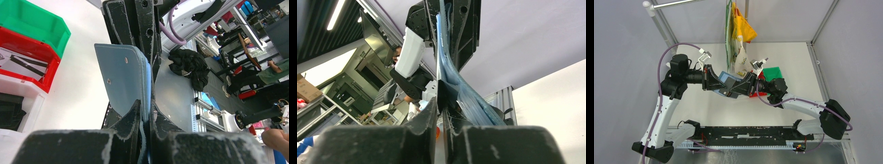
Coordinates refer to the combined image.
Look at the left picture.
Prompt: Is the spot at x=270, y=145 nearer the camera than the white bin at x=29, y=102 is? Reply YES or NO.
Response: NO

Prompt: Which one is more distant from the lens: the spot at x=2, y=81 or the holder at x=124, y=76?
Response: the spot at x=2, y=81

Prompt: What is the distance between the camera and the red bin at x=47, y=73?
Response: 40.4 cm

Prompt: Compute the norm of the vector from the spot at x=198, y=35 to the holder at x=124, y=76.
Response: 137.2 cm

Prompt: Taking the spot at x=7, y=122 as the closer one, how much farther is the spot at x=198, y=35?
Response: 102.4 cm

Prompt: What's the depth of the spot at x=50, y=87 in this frame?
Response: 43.8 cm

Prompt: is the camera less than 8 cm away from the spot at x=152, y=84
Reply YES or NO.
Response: NO

Prompt: Give me the depth of the spot at x=43, y=23.
Response: 47.0 cm

